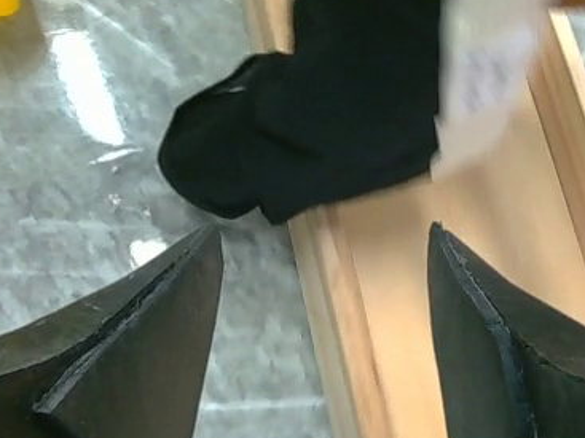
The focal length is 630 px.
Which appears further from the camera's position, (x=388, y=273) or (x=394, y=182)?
(x=388, y=273)

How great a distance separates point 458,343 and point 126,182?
1.034 feet

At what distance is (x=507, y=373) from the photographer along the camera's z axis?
7.4 centimetres

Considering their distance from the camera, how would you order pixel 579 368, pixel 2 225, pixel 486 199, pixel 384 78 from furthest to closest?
pixel 486 199
pixel 2 225
pixel 384 78
pixel 579 368

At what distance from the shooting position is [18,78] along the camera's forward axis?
0.387 m

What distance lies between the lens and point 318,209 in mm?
364

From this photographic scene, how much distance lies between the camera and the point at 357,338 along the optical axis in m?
0.351

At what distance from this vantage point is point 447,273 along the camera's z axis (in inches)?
4.60

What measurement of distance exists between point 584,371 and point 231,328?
1.084 ft

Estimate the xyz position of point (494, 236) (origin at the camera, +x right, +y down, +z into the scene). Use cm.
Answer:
(14.7, 1.3, 44.5)

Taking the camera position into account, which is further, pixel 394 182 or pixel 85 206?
pixel 85 206

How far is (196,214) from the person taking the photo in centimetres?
39.7

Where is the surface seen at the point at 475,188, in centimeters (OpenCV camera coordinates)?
(13.5, -2.2, 45.1)

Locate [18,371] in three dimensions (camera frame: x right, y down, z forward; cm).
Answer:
(-2.9, 1.6, 7.0)

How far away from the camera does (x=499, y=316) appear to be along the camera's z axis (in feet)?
0.296

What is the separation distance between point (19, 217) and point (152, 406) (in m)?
0.300

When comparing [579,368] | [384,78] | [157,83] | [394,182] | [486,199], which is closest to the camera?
[579,368]

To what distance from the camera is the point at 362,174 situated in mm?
294

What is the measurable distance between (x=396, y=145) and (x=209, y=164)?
10.4 cm

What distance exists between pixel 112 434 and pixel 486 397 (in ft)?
0.164

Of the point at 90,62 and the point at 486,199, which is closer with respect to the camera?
the point at 90,62

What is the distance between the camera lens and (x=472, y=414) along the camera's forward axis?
0.095 meters

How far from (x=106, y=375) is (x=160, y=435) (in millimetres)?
28
